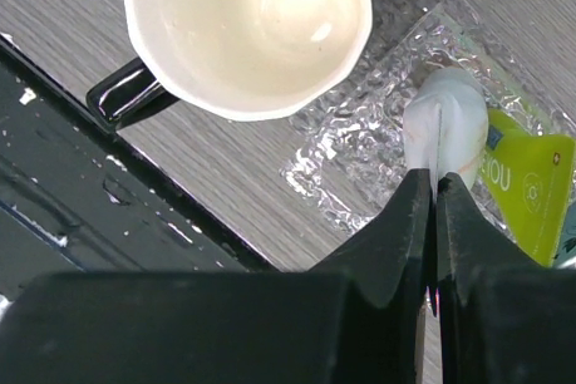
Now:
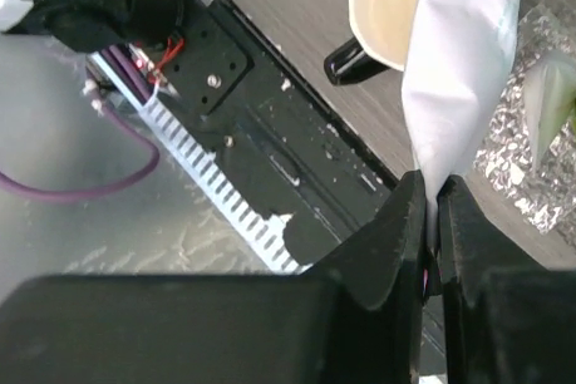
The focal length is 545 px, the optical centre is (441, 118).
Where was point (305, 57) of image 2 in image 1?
[59, 53]
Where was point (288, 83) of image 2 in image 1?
[31, 94]
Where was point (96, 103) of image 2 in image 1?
out of view
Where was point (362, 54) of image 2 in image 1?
[157, 83]
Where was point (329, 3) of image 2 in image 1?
out of view
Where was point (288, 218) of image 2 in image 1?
hidden
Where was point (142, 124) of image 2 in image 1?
out of view
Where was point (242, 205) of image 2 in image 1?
out of view
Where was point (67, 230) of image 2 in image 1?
out of view
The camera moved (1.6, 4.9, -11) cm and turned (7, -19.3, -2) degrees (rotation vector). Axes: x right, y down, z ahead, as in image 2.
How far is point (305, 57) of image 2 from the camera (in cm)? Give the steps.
In image 1: (59, 53)
Lens distortion: small
With the camera's turn undone = (59, 53) rotated by (-7, 19.3, 2) degrees = (290, 117)
Disparity in y = 117 - 57 = 60 px
Pixels from centre = 117 - 118 = -1 px
Depth = (focal length * move down - pixels from centre * move ahead) / disparity = (545 * 4.9 - (-1) * (-11)) / 60 = (2670.5 - 11) / 60 = 2659.5 / 60 = 44.3 cm
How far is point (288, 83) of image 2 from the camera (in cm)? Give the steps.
In image 1: (31, 94)
Lens distortion: too large to triangulate
Depth by eye ~ 45.6 cm
